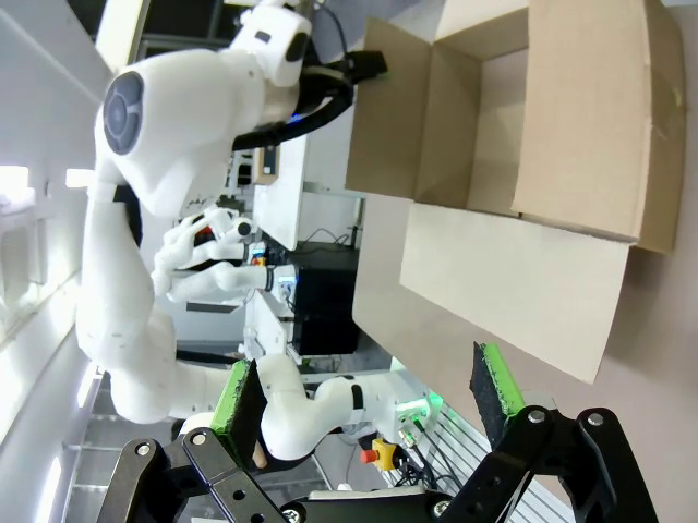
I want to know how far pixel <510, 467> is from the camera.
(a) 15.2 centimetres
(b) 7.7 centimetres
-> b
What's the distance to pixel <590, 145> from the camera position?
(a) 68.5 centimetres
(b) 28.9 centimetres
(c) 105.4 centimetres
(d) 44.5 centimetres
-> b
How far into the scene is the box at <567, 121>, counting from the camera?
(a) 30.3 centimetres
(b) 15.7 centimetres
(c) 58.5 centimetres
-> a
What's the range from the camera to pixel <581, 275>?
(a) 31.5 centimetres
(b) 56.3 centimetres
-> a
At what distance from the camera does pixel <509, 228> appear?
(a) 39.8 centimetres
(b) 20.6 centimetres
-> a
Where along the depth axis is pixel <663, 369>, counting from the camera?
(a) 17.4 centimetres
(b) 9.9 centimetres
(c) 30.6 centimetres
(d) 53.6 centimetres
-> c
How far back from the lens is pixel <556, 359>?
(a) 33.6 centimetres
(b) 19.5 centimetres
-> a
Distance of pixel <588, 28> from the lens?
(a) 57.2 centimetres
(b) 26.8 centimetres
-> b
